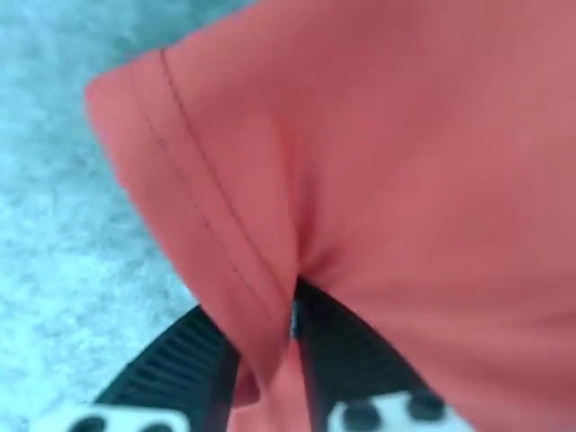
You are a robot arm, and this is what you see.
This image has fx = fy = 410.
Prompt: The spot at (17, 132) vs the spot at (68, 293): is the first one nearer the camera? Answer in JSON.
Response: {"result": true}

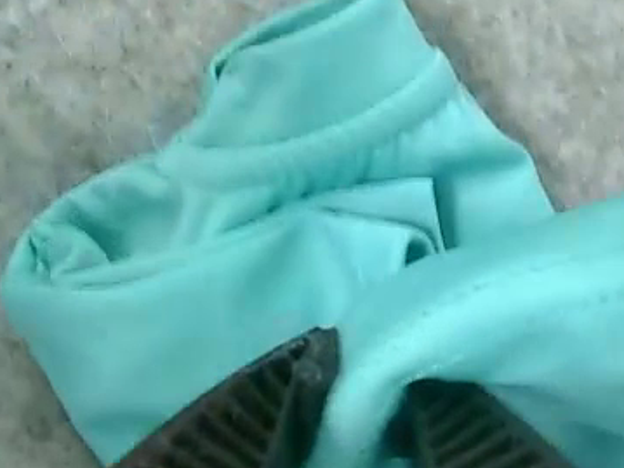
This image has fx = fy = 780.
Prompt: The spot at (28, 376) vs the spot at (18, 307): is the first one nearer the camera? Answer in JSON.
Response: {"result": false}

